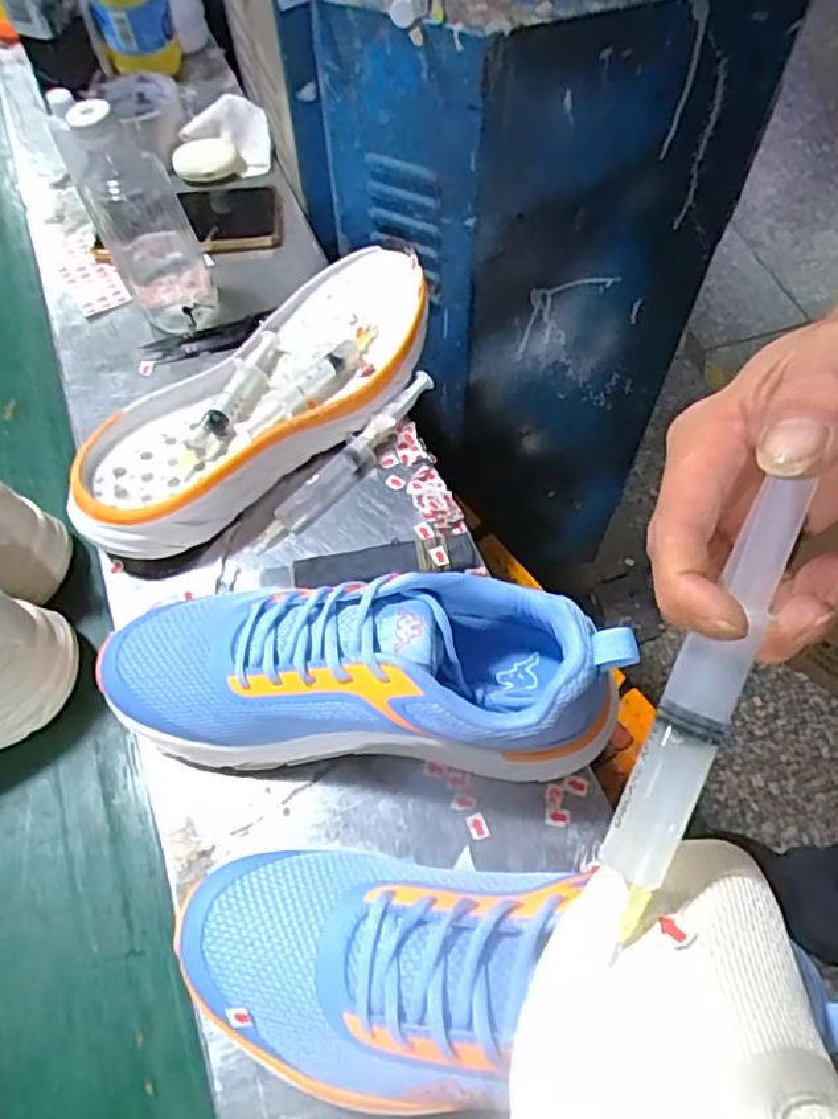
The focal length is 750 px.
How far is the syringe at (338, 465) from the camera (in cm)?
52.9
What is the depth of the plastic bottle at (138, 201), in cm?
56.0
